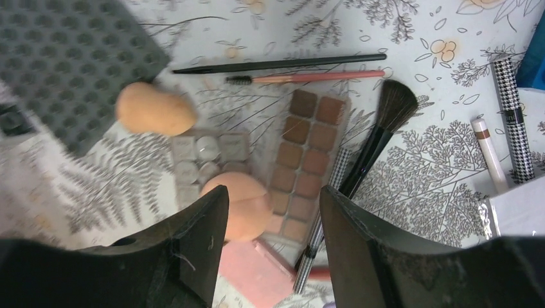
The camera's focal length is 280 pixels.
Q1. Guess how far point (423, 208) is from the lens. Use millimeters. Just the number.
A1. 222

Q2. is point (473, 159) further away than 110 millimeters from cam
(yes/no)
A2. Yes.

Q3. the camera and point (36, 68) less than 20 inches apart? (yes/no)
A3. Yes.

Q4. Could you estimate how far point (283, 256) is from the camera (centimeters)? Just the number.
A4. 25.1

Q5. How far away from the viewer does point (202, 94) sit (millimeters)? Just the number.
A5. 224

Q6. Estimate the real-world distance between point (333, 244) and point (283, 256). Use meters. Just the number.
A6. 0.146

